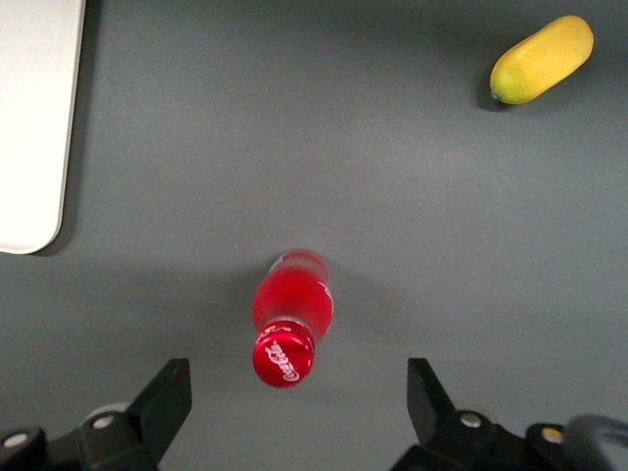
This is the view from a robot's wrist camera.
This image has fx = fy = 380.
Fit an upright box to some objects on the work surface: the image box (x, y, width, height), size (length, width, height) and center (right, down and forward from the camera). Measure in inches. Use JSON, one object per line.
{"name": "yellow papaya", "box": [490, 16, 104, 88], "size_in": [3.1, 1.7, 1.8], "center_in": [7.2, -5.6, 12.3]}

